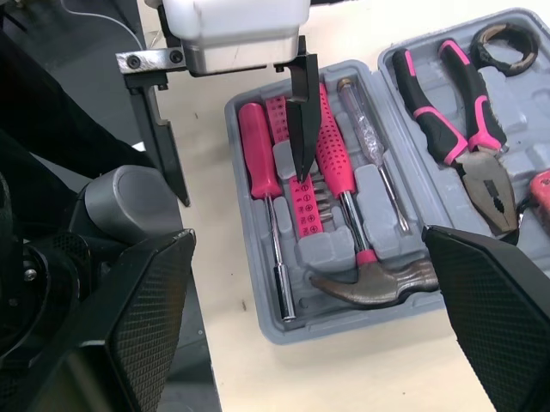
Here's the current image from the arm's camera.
**Point 137,83 — depth (millimeters)? Digits only.**
166

**Point 133,387 — depth (millimeters)? Digits only.**
61

**Point 412,258 — depth (millimeters)? Digits only.**
207

**Point 247,215 — depth (millimeters)? Digits only.**
240

**Point 440,187 — depth (millimeters)? Digits only.**
216

**Point 20,304 — depth (millimeters)? Digits only.**
243

**depth from camera for point 453,158
Answer in millimeters. Digits only.**
221

**Next, the distance between point 412,258 and point 133,387. Answer in millimeters. Digits only.**
182

